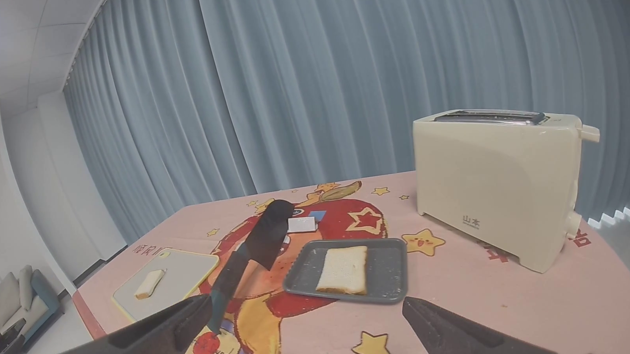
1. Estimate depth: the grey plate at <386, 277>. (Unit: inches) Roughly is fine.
9
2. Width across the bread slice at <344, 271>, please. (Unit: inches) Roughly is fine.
2
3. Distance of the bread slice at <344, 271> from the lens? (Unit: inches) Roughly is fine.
10
